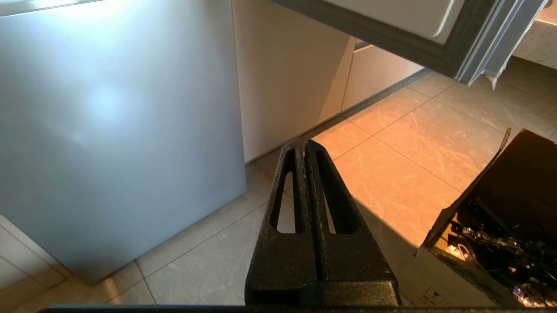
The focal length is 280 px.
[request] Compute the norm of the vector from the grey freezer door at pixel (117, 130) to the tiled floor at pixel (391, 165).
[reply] 109.6cm.
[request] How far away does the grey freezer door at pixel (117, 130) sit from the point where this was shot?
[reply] 64.6cm.
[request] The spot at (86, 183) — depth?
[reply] 66.8cm.
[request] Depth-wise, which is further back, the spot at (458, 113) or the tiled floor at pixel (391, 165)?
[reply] The spot at (458, 113).
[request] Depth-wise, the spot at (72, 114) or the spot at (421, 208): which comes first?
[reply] The spot at (72, 114).
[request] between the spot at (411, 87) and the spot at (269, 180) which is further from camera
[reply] The spot at (411, 87).
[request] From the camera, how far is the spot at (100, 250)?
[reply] 81.4cm.
